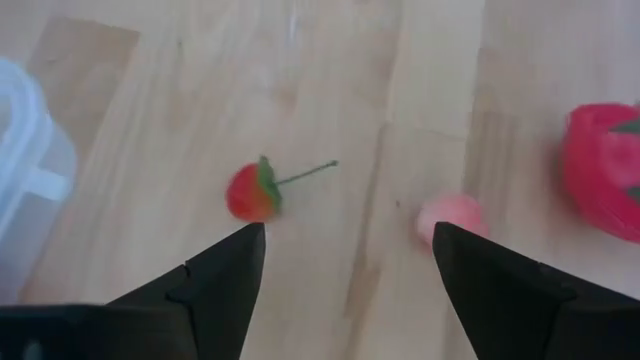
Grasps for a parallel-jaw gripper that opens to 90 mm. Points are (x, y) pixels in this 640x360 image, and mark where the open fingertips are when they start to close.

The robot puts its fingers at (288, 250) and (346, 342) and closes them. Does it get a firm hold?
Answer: No

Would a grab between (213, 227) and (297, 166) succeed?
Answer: Yes

